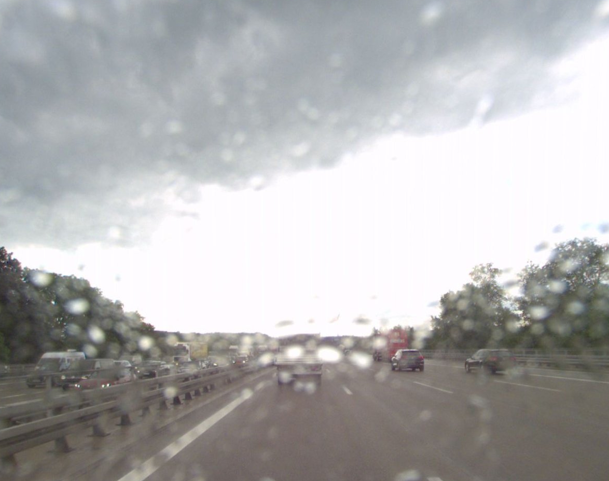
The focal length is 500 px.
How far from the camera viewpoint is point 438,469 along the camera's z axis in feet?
19.7

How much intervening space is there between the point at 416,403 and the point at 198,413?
6.01 meters

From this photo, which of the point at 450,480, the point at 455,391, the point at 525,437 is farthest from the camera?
the point at 455,391

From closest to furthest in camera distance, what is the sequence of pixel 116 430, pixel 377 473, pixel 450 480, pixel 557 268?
pixel 450 480 → pixel 377 473 → pixel 116 430 → pixel 557 268

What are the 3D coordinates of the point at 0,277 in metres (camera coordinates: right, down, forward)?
(-38.41, 4.73, 63.62)

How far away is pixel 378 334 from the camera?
71900 mm

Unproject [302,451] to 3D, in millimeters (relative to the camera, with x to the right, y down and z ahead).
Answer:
(-35, 3109, 7116)

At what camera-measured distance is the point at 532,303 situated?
71955 millimetres

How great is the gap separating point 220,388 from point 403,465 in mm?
14085

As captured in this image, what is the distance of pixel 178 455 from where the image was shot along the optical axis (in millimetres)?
6895

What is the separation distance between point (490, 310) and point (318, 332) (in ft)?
195

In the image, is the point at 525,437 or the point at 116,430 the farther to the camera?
the point at 116,430

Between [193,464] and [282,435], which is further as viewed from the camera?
[282,435]

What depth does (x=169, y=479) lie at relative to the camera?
18.6 feet

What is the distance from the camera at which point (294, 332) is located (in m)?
22.4

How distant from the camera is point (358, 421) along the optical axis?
10.2m

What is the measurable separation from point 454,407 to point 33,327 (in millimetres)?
67552

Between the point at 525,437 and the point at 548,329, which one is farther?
the point at 548,329

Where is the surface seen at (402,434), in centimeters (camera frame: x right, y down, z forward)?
(175, 339, 849)

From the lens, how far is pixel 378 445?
7.47 m

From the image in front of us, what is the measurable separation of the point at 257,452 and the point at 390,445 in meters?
2.15

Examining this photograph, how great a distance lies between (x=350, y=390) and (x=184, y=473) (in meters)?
12.9

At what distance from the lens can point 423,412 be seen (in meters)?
11.5
